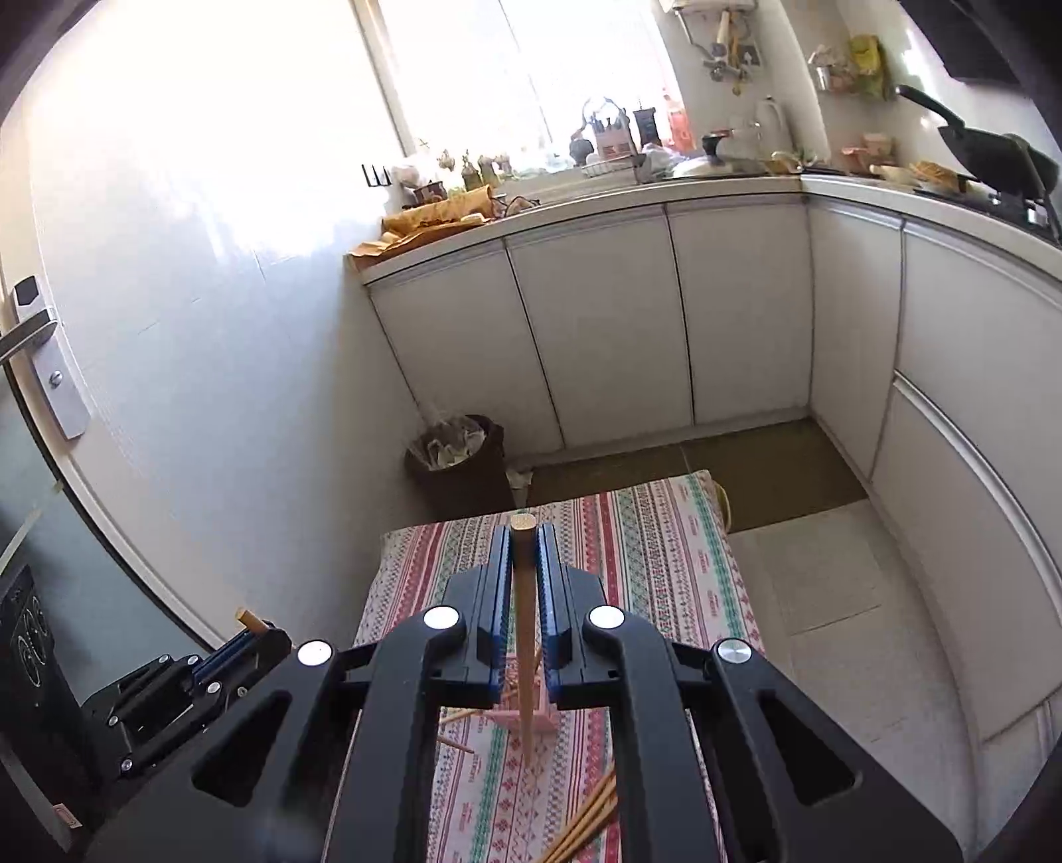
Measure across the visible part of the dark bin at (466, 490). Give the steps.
Physical size ≈ 24.7 cm
Opposite edges: (411, 475), (504, 460)
Size in the image = sqrt((504 - 411)^2 + (475 - 460)^2) = 94 px
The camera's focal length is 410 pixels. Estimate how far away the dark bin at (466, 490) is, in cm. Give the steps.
Depth = focal length * physical size / size in the image = 410 * 24.7 / 94 = 107.7 cm
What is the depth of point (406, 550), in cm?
72.1
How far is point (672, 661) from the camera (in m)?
0.064
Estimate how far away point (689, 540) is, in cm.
57.3
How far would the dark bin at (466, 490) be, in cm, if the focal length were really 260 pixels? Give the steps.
Depth = focal length * physical size / size in the image = 260 * 24.7 / 94 = 68.3 cm
